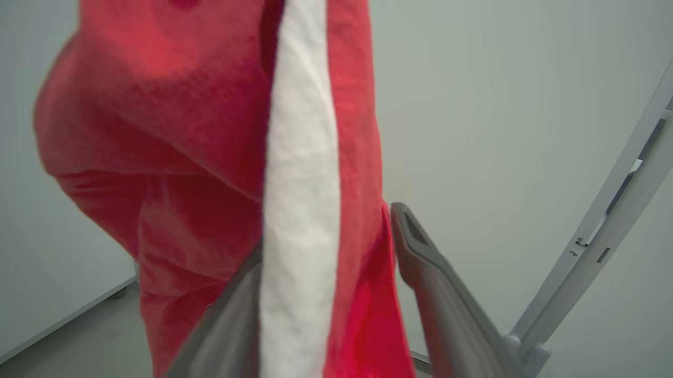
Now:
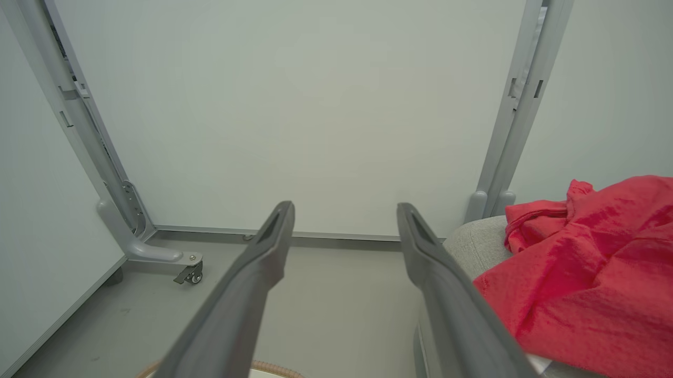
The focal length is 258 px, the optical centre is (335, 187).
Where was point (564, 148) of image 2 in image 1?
[617, 321]
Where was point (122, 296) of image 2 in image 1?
[117, 315]
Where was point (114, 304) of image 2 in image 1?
[106, 322]
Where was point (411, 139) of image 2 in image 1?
[455, 261]
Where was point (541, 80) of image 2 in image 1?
[608, 247]
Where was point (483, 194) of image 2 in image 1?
[518, 341]
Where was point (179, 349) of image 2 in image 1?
on the gripper
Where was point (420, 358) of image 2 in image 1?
out of view
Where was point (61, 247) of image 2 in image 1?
[84, 256]
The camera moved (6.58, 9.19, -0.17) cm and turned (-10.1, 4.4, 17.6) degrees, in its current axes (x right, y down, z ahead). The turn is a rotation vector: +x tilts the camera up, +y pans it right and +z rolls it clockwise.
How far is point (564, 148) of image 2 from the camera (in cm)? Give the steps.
Same point in image 1: (617, 321)
Lens distortion: too large to triangulate
Depth by eye ≈ 57.6 cm
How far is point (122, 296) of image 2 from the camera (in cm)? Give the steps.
Same point in image 1: (117, 315)
Lens distortion: too large to triangulate
Depth by eye ≈ 67.5 cm
